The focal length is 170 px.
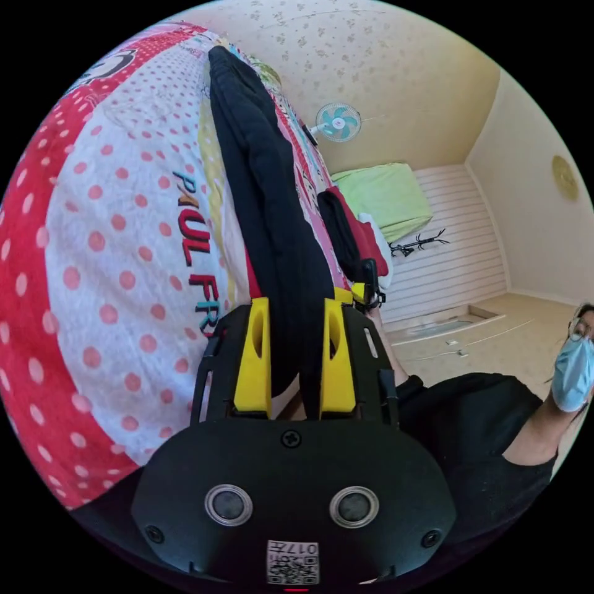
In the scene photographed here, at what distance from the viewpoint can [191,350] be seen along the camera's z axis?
8.6 cm

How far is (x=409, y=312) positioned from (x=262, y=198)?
2591 millimetres

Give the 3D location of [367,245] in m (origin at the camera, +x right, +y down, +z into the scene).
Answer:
(0.256, -0.218, 0.612)

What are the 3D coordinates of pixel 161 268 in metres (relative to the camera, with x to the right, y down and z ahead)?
(-0.073, -0.018, 0.074)

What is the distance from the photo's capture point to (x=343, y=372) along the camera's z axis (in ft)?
0.242

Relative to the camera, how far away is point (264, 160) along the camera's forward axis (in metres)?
0.139

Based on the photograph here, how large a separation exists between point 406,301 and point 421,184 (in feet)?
5.588

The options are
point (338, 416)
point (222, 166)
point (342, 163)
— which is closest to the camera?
point (338, 416)

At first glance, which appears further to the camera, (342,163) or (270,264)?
(342,163)

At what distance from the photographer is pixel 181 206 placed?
8.8cm

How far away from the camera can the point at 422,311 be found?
2.111 metres

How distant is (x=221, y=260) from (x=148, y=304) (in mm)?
62

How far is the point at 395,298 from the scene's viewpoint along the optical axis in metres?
2.243

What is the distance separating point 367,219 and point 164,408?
37.10 inches

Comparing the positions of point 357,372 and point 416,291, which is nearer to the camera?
point 357,372

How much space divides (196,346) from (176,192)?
3.96 inches

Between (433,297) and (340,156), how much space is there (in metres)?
2.164

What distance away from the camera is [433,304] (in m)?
2.029

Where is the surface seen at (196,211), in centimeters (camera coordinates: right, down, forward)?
(-7.3, -6.5, 10.0)

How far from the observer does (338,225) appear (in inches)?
22.38

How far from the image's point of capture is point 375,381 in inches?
2.71

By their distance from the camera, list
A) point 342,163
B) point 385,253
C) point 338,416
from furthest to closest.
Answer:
point 342,163, point 385,253, point 338,416
